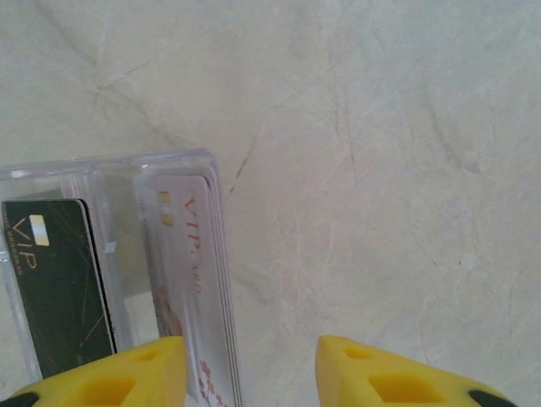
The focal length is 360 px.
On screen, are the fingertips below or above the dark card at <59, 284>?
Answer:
Below
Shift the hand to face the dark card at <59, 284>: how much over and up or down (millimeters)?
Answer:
Left 64 mm, up 0 mm
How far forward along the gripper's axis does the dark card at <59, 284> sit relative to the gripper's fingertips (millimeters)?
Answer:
About 30 mm
